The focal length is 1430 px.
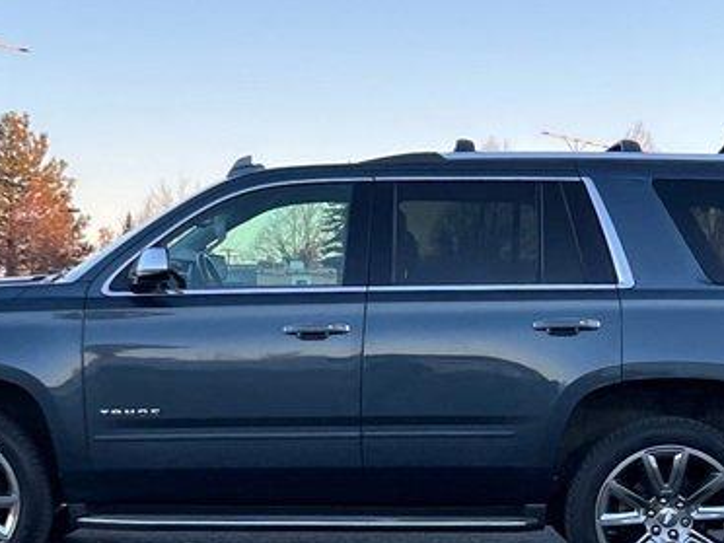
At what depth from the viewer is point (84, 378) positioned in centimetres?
621

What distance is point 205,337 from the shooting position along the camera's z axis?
244 inches

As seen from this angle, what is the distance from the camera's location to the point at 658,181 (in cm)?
649

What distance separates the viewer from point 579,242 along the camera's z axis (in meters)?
6.38

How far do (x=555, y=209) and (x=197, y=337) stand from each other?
5.57ft

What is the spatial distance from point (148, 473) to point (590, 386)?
1960mm

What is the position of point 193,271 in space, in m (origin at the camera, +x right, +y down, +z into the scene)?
(-0.75, 0.00, 6.39)

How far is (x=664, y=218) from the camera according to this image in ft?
21.1

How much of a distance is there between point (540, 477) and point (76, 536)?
304cm

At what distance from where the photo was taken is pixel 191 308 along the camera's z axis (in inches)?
247

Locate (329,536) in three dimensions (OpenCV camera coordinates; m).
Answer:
(-0.18, 1.52, 8.17)

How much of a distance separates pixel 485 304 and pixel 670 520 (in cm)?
123

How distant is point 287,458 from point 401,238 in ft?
3.63

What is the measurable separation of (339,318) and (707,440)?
167cm

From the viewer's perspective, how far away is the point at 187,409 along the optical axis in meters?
6.18

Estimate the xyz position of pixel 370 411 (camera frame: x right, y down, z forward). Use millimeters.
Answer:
(38, 606, 6172)

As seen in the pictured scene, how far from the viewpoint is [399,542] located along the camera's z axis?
314 inches

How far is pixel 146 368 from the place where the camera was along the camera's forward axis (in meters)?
6.20
